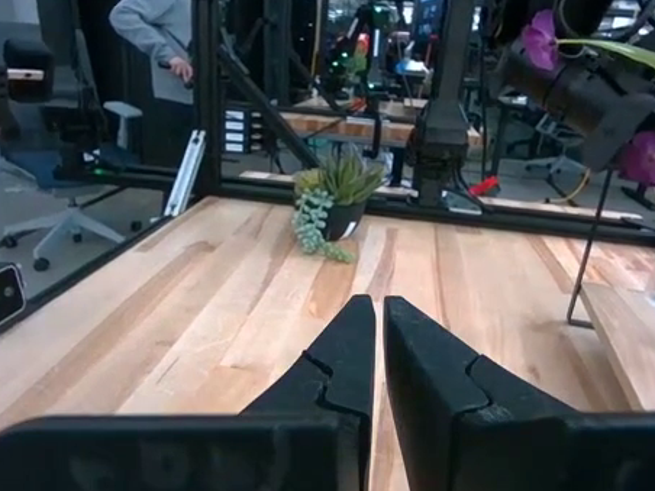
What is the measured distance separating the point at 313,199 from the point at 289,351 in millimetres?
252

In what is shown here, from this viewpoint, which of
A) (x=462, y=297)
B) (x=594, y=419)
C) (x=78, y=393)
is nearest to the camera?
(x=594, y=419)

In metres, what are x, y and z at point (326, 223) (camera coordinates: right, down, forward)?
(0.000, -0.029, 0.617)

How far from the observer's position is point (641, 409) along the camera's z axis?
0.300m

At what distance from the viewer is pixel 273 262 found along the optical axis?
566mm

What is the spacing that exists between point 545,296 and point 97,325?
1.527 feet

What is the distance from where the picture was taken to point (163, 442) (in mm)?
35

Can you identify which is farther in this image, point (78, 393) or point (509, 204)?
point (509, 204)

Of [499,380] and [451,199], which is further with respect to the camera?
[451,199]

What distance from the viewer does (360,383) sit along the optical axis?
0.066 m

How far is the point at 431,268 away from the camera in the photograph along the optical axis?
0.581 m

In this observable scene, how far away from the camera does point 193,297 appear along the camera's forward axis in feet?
1.577

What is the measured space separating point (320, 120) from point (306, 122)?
0.054 m

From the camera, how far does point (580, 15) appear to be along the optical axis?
0.330 metres

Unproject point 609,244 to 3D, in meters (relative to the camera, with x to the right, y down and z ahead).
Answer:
(0.431, -0.002, 0.698)

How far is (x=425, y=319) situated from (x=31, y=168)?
8.530 feet

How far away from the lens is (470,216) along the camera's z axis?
2.394 ft
